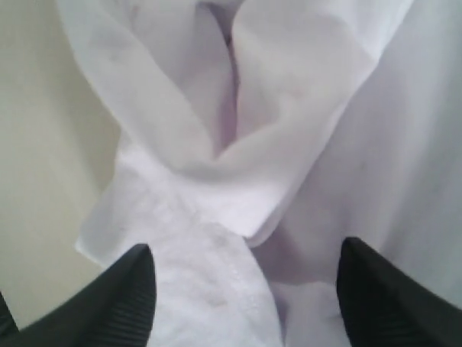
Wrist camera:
To line the gripper up with the cloth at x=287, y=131 in its own frame, it must move 0.037 m up.
The forward distance from the fingertips along the approach axis to the cloth is 0.029 m.
The side of the gripper that the cloth is on is the right.
